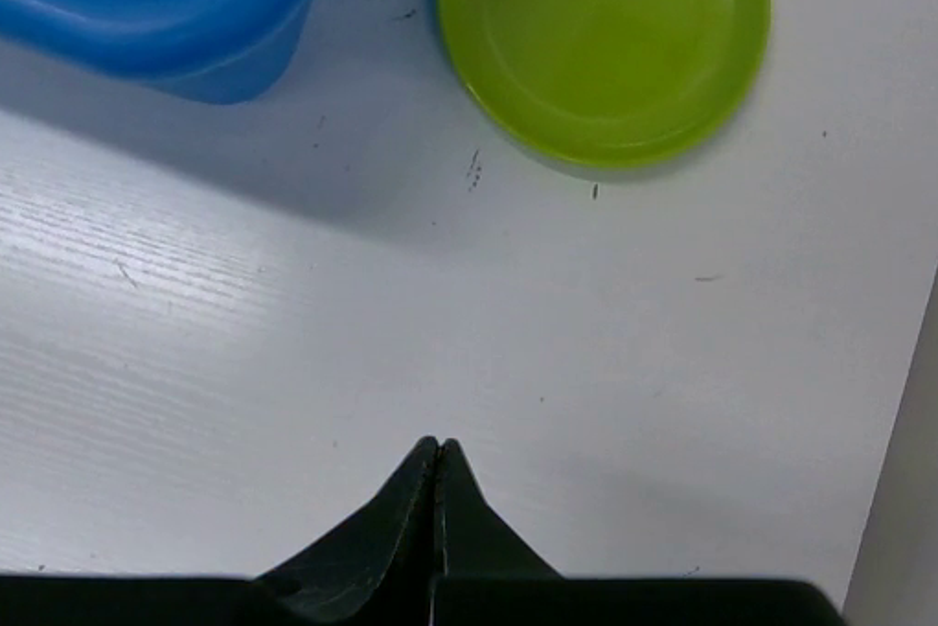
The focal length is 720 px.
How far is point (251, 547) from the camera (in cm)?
31.9
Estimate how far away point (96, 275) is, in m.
0.31
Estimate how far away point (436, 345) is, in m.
0.33
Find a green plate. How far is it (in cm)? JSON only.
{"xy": [604, 39], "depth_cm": 32.5}
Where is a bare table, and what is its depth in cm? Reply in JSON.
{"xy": [138, 330], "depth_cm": 31.2}
